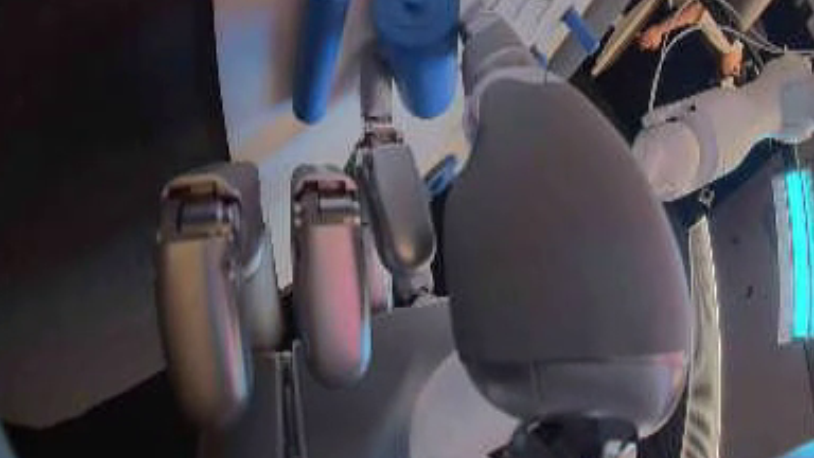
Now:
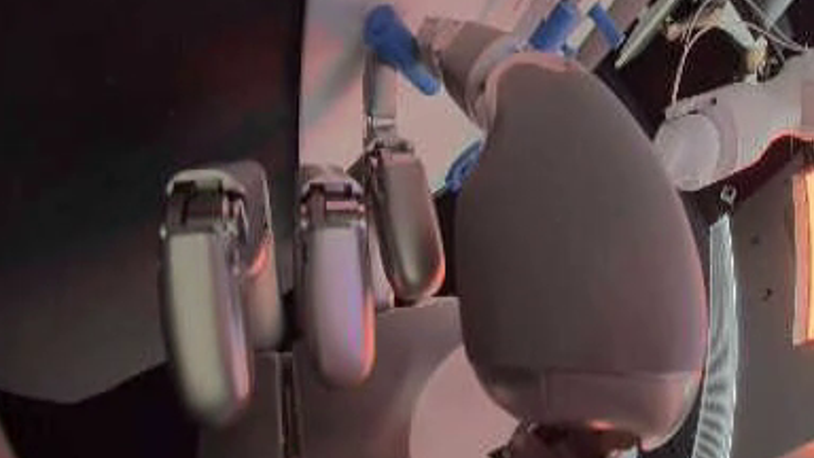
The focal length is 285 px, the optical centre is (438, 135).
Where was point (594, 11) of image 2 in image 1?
[568, 16]
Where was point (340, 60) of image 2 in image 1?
[263, 71]
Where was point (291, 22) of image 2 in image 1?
[198, 27]
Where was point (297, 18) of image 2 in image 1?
[205, 22]
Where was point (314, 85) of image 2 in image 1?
[236, 101]
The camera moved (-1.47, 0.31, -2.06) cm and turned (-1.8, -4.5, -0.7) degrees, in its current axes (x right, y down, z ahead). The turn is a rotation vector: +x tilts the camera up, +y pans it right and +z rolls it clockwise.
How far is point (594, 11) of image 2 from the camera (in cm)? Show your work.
In image 1: (568, 16)
Lens distortion: too large to triangulate
Depth by eye ≈ 26.2 cm
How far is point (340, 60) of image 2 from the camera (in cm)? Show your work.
In image 1: (263, 71)
Lens distortion: too large to triangulate
Depth by eye ≈ 11.7 cm
